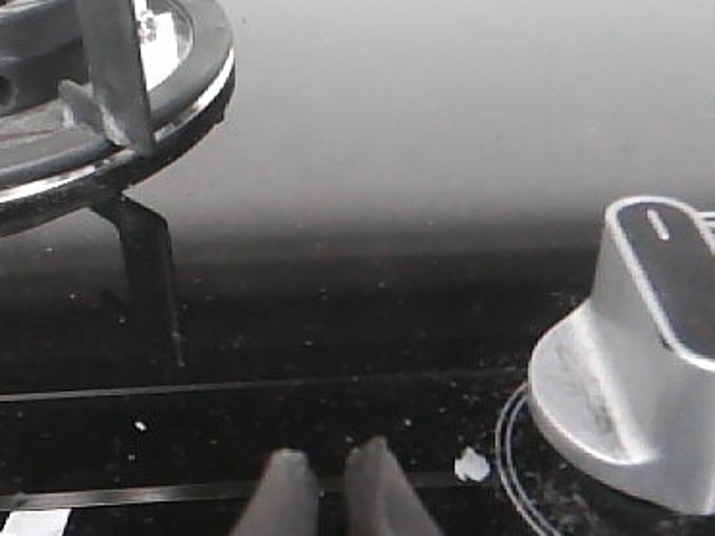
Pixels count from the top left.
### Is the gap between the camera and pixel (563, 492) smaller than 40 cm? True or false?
True.

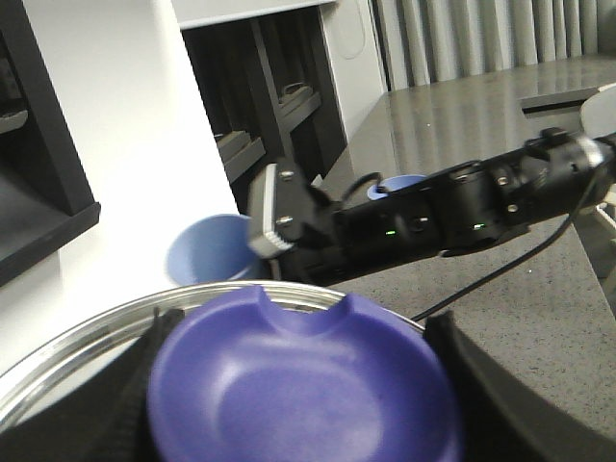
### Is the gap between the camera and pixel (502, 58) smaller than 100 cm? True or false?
False.

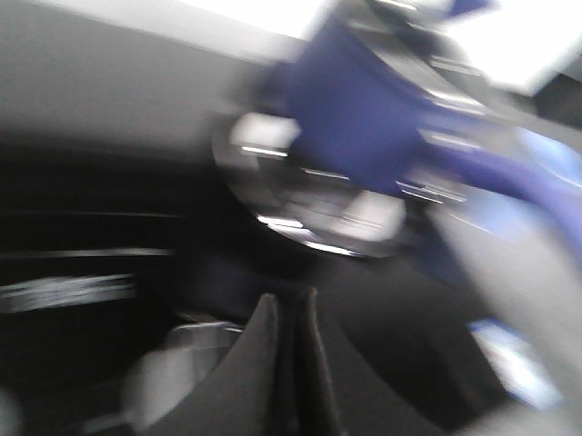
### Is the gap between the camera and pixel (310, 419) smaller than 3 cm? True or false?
False.

